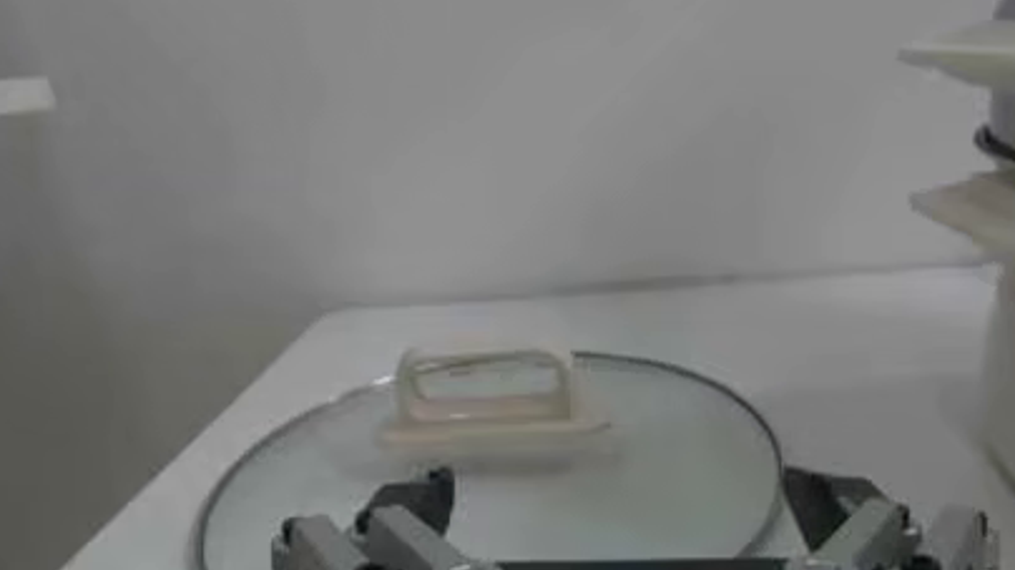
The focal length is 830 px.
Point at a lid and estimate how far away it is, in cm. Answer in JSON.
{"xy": [651, 485], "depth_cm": 39.8}
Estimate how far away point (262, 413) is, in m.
0.530
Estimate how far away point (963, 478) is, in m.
0.376
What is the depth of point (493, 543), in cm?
36.4
